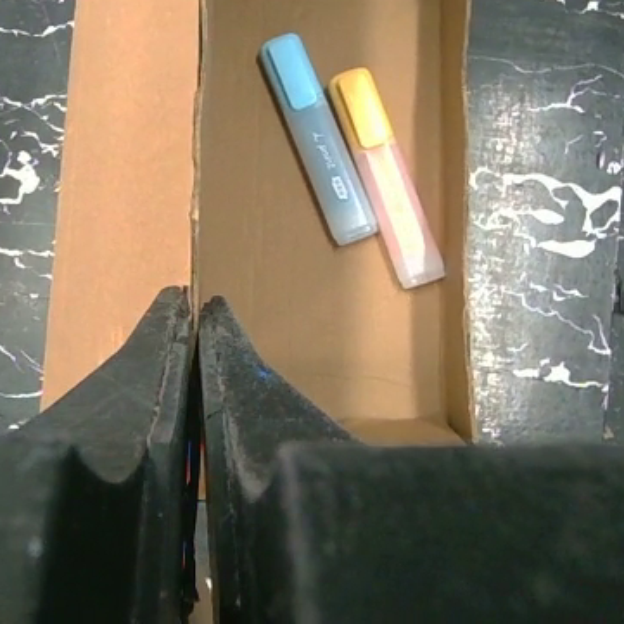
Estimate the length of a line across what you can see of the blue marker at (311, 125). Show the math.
Physical size ≈ 11.3 cm
Edge pixels: (276, 39), (358, 239)
Apparent size = √((358 − 276)² + (239 − 39)²) = 216 px
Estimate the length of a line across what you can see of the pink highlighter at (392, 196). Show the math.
Physical size ≈ 11.5 cm
Edge pixels: (347, 71), (424, 282)
Apparent size = √((424 − 347)² + (282 − 71)²) = 225 px
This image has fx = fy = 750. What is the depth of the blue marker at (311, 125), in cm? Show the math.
Distance = focal length × physical size / apparent size = 750 × 11.3 / 216 = 39.2 cm
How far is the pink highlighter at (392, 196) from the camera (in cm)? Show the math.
Distance = focal length × physical size / apparent size = 750 × 11.5 / 225 = 38.3 cm
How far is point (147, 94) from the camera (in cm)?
17.5
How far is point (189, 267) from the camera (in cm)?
13.9
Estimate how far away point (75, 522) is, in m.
0.038
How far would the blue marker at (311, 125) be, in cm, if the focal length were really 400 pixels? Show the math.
Distance = focal length × physical size / apparent size = 400 × 11.3 / 216 = 20.9 cm
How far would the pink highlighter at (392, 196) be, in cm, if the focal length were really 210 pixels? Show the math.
Distance = focal length × physical size / apparent size = 210 × 11.5 / 225 = 10.7 cm
